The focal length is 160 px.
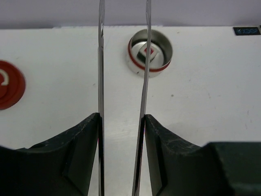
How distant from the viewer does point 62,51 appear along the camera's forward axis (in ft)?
1.350

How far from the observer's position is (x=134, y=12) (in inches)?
16.79

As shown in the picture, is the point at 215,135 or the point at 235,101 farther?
the point at 235,101

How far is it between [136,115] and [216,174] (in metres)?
0.365

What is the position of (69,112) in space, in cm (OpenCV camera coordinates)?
(-13.6, 3.0, 37.5)

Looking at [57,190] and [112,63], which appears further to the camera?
[112,63]

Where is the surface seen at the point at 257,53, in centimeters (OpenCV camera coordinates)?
(42.7, -15.2, 52.2)

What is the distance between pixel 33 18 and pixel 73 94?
21.3 cm

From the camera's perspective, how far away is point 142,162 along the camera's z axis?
37.4 centimetres

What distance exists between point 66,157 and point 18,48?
0.430 metres

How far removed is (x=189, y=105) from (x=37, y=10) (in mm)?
445

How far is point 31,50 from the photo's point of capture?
39.9 centimetres

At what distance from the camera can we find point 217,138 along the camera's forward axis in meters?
0.420

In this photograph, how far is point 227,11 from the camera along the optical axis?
1.556ft

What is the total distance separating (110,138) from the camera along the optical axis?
0.375 metres

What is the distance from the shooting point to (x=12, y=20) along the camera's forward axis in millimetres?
387
